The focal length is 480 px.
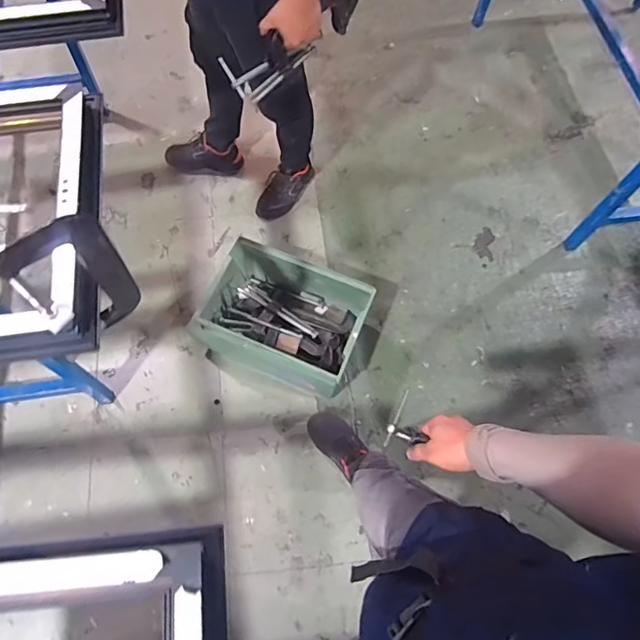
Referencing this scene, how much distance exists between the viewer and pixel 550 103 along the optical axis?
6.653 feet

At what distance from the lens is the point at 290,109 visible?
1.505 m

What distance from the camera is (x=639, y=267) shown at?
177.6 centimetres

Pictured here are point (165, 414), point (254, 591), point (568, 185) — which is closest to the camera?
point (254, 591)

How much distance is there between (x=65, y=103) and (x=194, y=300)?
2.809 feet

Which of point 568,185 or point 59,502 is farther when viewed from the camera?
point 568,185

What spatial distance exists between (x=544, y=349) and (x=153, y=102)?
5.774ft

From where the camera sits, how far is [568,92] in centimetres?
212.8

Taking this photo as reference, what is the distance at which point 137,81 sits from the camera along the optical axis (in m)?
2.084

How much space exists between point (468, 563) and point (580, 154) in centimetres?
199.7

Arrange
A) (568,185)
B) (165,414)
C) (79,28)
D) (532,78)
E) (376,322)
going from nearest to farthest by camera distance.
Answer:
(79,28) < (165,414) < (376,322) < (568,185) < (532,78)

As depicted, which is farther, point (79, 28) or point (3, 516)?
point (3, 516)

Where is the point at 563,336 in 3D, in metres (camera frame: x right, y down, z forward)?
(0.798, 0.053, 1.658)

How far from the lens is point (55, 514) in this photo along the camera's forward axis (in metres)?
1.325

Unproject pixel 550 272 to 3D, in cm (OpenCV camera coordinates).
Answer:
(80.4, -16.7, 176.1)

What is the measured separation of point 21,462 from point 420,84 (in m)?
2.075

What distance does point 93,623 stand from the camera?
123.7 cm

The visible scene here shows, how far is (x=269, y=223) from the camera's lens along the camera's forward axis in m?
1.763

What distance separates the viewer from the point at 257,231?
1.740 m

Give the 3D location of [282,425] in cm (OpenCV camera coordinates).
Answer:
(-11.8, 32.6, 148.6)

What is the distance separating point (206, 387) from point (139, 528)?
17.45 inches

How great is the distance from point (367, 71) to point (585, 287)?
4.004 feet

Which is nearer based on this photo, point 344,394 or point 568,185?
point 344,394
